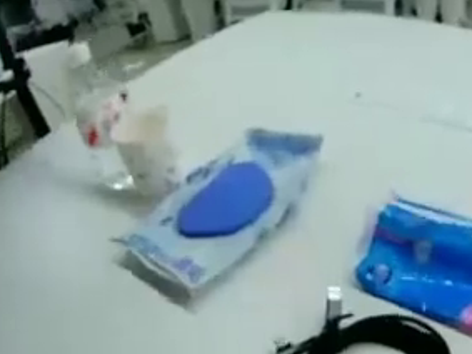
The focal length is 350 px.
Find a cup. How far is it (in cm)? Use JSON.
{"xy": [149, 156], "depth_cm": 34.9}
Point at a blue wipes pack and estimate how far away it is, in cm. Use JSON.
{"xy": [230, 201], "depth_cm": 34.0}
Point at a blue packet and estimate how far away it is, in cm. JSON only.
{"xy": [449, 268], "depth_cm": 21.9}
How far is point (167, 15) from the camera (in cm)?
366.1
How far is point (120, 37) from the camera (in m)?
4.430
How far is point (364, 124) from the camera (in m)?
0.410
